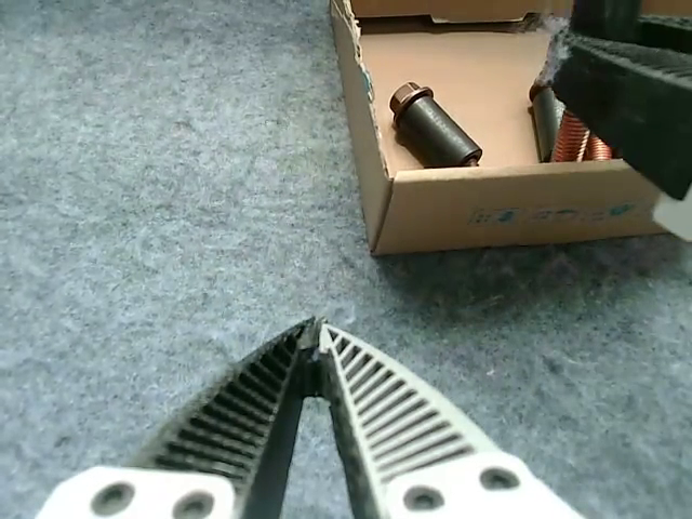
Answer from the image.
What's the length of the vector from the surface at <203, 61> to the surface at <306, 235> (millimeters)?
The distance of the surface at <203, 61> from the surface at <306, 235> is about 110mm.
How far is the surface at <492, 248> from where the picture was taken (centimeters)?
The range from the camera to the surface at <492, 248> is 20.0cm.
